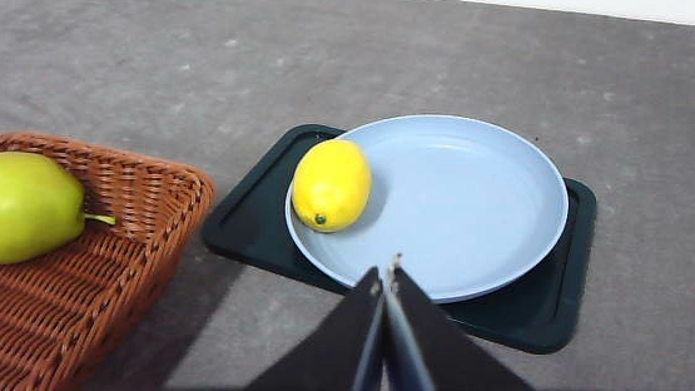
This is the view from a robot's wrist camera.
width of the yellow lemon in scene ... 2.1 inches
the yellow lemon camera depth ... 14.8 inches
estimated depth of the light-blue plate ... 16.7 inches
range the brown wicker basket at (x=125, y=237) to the yellow lemon at (x=331, y=184) ... 6.2 inches
farther of the brown wicker basket and the flat black tray ... The brown wicker basket
the green apple distance to camera ... 13.9 inches
